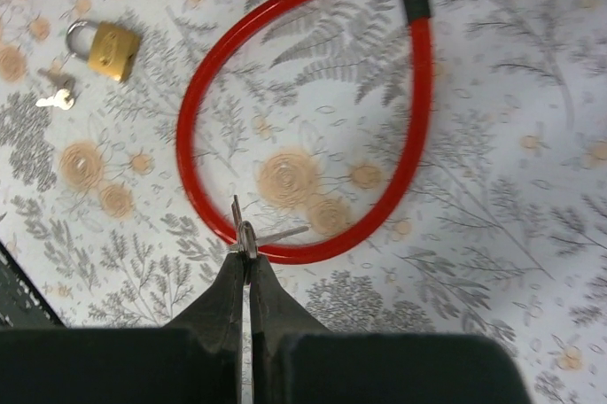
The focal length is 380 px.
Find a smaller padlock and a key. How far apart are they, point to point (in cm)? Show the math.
Smaller padlock: pixel (115, 45), depth ≈ 28.6 cm
Key: pixel (63, 100), depth ≈ 30.9 cm
Difference across the image ≈ 6.1 cm
Depth difference = 30.9 − 28.6 = 2.3 cm
Straight-line distance = √(difference across the image² + depth difference²) = √(6.1² + 2.3²) = 6.5 cm
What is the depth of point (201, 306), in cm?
9.2
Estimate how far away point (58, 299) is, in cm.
33.7
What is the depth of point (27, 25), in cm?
31.1
